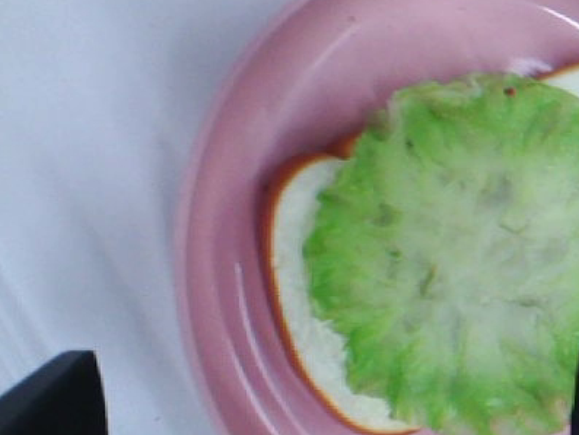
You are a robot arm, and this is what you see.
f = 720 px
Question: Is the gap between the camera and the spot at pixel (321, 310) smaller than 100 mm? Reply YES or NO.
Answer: NO

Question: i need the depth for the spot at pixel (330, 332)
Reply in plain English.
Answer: Close to 221 mm.

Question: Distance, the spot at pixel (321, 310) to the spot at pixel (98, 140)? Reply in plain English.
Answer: approx 89 mm

